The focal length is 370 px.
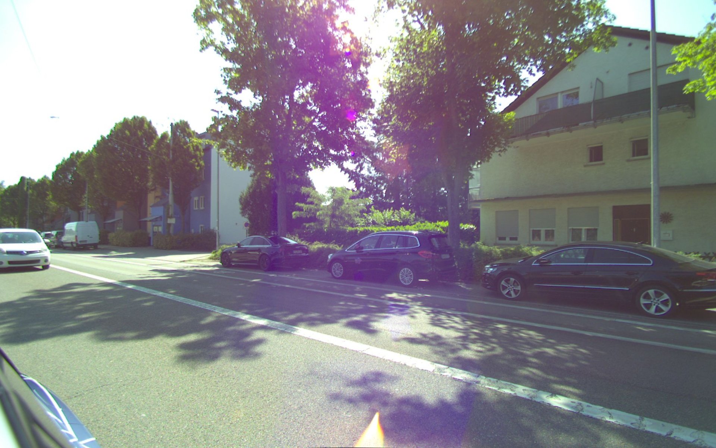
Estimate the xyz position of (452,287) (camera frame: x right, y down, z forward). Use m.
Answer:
(2.92, 1.83, 10.88)

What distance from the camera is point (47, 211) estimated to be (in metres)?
65.0

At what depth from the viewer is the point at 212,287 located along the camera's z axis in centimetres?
1004

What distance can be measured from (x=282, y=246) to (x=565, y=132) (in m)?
13.3

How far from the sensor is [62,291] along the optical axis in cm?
909

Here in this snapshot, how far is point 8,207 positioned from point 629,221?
95.1 metres

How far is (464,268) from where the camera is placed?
39.9 feet

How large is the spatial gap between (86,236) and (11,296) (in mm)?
31740

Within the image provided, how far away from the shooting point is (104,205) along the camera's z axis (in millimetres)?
47115

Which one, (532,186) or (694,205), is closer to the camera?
(694,205)

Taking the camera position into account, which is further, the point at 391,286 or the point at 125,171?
the point at 125,171

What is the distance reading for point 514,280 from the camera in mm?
8792

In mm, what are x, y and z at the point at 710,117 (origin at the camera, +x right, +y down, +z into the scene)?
(13226, -3758, 13721)

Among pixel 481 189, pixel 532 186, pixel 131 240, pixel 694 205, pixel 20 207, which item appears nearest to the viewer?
pixel 694 205

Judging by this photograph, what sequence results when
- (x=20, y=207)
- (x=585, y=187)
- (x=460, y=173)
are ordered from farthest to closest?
(x=20, y=207) → (x=585, y=187) → (x=460, y=173)

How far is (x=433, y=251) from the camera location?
10585 mm

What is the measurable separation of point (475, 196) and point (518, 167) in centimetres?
376

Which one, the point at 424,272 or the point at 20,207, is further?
the point at 20,207

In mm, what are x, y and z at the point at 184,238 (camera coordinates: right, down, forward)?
(-14437, 1284, 32038)

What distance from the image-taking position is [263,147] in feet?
54.6

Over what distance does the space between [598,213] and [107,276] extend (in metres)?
19.6

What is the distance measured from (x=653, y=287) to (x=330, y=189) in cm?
1730

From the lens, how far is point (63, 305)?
7.28m
